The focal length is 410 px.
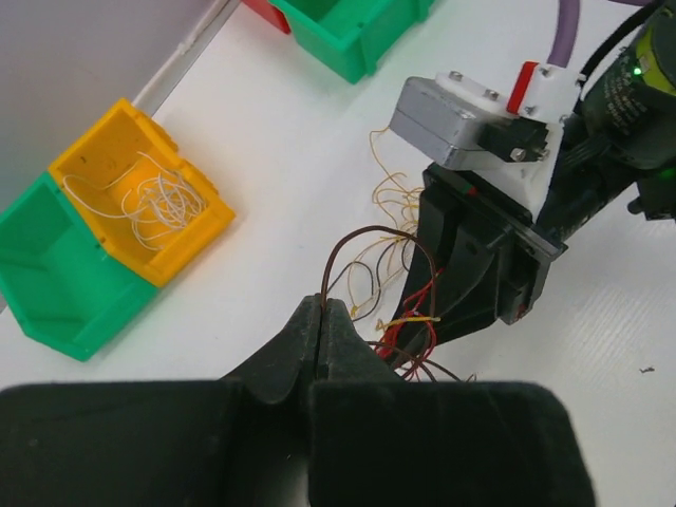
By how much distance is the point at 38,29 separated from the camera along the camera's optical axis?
42.3cm

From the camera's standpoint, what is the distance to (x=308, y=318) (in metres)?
0.118

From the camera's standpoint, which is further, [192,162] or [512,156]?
[192,162]

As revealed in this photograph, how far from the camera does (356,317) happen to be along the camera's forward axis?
1.445 ft

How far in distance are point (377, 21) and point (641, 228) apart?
0.344 m

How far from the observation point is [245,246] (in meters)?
0.485

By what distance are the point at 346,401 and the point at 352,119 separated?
0.489 meters

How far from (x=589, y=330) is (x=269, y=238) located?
34.4 centimetres

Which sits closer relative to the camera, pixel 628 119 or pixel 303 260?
pixel 628 119

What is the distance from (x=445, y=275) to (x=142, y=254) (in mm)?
362

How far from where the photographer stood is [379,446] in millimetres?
31

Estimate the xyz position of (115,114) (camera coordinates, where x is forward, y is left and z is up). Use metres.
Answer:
(0.458, 0.252, 0.162)

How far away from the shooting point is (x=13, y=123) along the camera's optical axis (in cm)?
45.6

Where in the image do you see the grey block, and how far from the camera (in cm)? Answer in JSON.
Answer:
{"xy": [443, 116], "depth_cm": 17.4}

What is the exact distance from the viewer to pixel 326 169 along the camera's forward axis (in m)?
0.483

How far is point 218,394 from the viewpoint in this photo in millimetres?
35

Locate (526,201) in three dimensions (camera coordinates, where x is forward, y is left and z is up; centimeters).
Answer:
(20.1, -9.1, 2.8)

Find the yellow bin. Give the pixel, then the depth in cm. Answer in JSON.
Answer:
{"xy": [199, 227], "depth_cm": 45.1}
